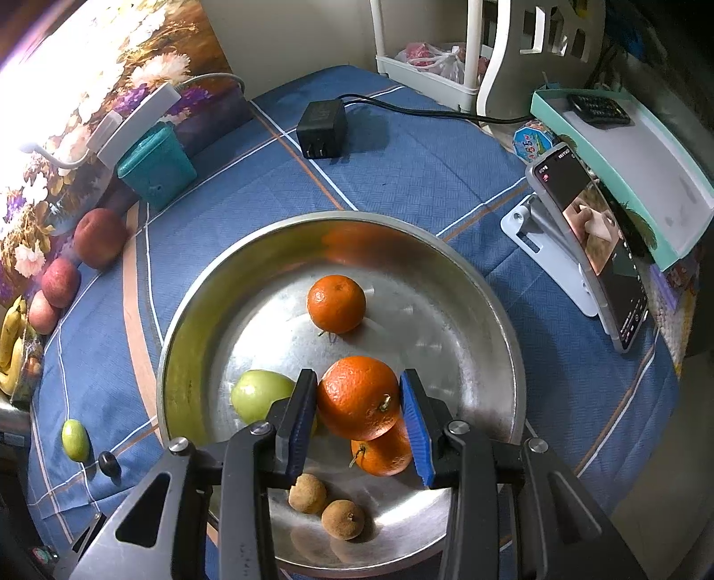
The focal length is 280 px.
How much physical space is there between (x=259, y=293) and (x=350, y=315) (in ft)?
0.253

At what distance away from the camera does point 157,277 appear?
0.719ft

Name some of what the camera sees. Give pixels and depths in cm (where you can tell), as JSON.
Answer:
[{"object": "black charger", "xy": [321, 130], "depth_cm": 21.1}, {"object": "steel bowl", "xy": [446, 249], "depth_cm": 15.8}, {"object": "stand", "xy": [549, 253], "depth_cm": 18.1}, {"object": "dark fruit", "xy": [108, 463]}, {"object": "green fruit", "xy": [256, 394], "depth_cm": 13.9}]

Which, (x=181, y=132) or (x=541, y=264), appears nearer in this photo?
(x=541, y=264)

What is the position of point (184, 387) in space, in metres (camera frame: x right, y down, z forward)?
(-0.122, 0.057, 0.163)

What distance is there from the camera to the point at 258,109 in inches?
12.28

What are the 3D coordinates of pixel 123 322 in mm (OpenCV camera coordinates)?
(-240, 16, 207)

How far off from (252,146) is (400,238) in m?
0.237

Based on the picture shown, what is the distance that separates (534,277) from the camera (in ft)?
0.588

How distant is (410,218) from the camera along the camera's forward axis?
8.17 inches

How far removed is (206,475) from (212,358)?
134 mm

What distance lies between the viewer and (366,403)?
107 millimetres

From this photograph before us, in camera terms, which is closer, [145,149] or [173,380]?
[173,380]

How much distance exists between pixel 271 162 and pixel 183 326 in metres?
0.192

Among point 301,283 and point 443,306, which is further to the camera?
point 301,283

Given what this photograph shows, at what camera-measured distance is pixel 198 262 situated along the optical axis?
0.714ft

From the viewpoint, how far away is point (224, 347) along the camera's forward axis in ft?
0.610

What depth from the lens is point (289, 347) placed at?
0.603 feet
